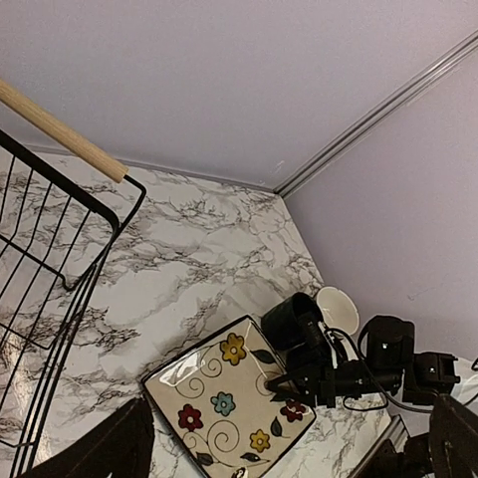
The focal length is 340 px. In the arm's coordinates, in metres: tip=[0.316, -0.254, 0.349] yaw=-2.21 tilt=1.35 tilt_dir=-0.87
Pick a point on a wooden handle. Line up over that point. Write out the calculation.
Wooden handle: pixel (47, 119)
Where the gripper would land: (65, 460)
Offset right in the picture ≈ -0.176 m
Offset up in the picture ≈ 0.230 m
Picture right, in the arm's axes = (cos(yaw), sin(yaw)) = (cos(-2.21), sin(-2.21)) = (-0.597, -0.803)
Picture up, in the arm's axes = (-sin(yaw), cos(yaw)) = (0.803, -0.597)
Move = offset right × picture right + offset up × picture up = -0.176 × (-0.597, -0.803) + 0.230 × (0.803, -0.597) = (0.290, 0.004) m
New position = tip + move = (0.316, -0.254) + (0.290, 0.004) = (0.606, -0.250) m
Distance to move = √(0.290² + 0.004²) = 0.290 m
Lined up already (within 0.02 m)? 0.290 ≥ 0.02, so no
